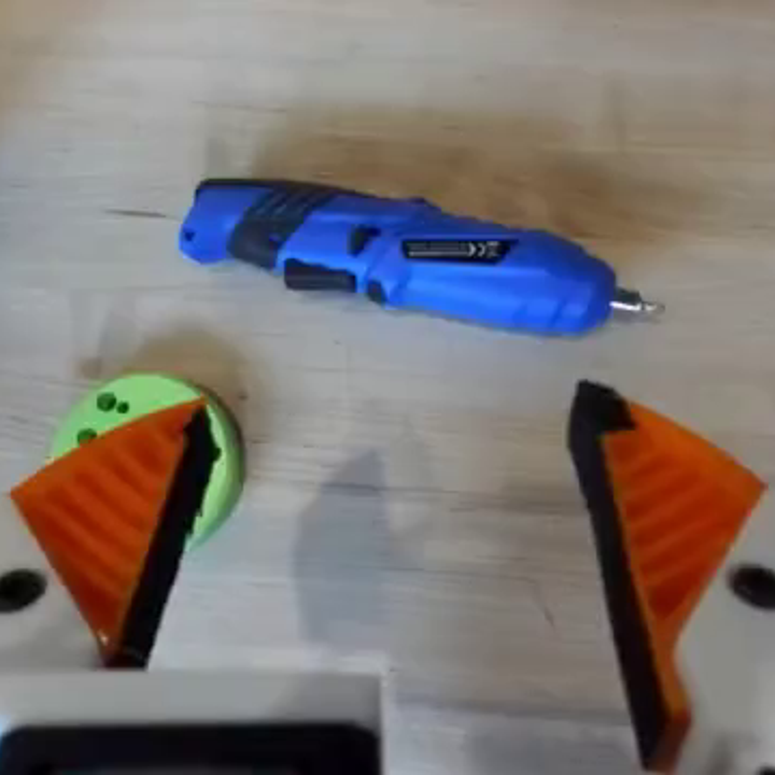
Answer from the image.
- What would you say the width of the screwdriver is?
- 5.2 cm
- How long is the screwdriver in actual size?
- 22.6 cm
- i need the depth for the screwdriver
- 36.3 cm
